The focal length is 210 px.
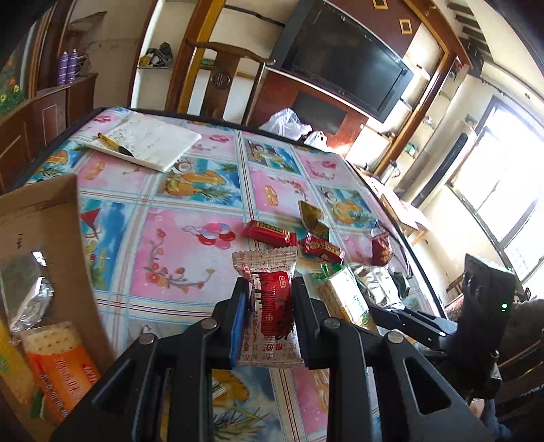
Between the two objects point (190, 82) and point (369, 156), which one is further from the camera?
point (369, 156)

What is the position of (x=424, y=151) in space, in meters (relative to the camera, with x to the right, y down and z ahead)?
(1.948, -0.979, 1.980)

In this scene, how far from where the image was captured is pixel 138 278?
17.0 cm

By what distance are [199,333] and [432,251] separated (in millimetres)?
3152

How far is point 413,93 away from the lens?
146.8 centimetres

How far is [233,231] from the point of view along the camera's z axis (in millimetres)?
260

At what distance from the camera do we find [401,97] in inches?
58.85

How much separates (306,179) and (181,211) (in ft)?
0.954

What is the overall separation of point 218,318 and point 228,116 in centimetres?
157.6

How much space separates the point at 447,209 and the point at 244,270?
3060mm

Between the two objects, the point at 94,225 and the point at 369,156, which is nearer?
the point at 94,225

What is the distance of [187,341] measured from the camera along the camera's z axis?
6.4 centimetres

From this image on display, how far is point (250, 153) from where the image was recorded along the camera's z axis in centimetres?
42.9

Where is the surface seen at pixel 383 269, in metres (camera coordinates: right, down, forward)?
(0.174, 0.063, 0.287)

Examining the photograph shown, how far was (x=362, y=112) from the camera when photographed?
4.851 feet

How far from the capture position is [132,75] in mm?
774

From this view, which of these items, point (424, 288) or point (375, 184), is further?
point (375, 184)

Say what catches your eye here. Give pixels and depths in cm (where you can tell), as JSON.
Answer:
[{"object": "orange cracker pack", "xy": [61, 364]}, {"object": "pen", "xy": [115, 145], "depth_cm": 27.0}, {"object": "open cardboard box", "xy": [51, 238]}]
